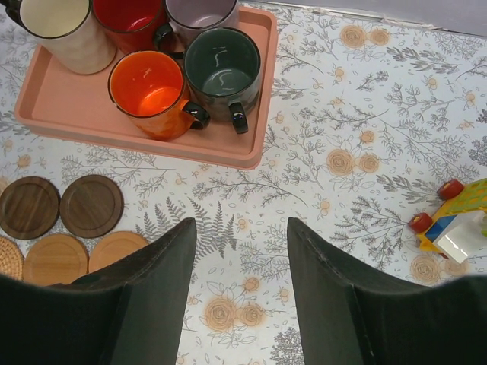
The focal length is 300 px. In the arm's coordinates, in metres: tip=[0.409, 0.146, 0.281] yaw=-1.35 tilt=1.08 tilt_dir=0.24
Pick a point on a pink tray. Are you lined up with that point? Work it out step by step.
Pink tray: pixel (63, 104)
Where the gripper would land, going straight down: (249, 239)
Offset right in the picture ≈ -0.271 m
Offset up in the picture ≈ 0.191 m
Picture right, in the arm's axes = (cos(yaw), sin(yaw)) = (cos(-1.35), sin(-1.35)) = (0.219, -0.976)
Picture up, in the arm's axes = (-sin(yaw), cos(yaw)) = (0.976, 0.219)
Move = offset right * picture right + offset up * picture up = -0.271 * (0.219, -0.976) + 0.191 * (0.976, 0.219) = (0.127, 0.306) m
Target = tip + move = (0.409, 0.146) + (0.127, 0.306) = (0.536, 0.452) m
Distance to move = sqrt(0.127^2 + 0.306^2) = 0.331 m
Lined up (within 0.02 m)? 0.331 >= 0.02, so no
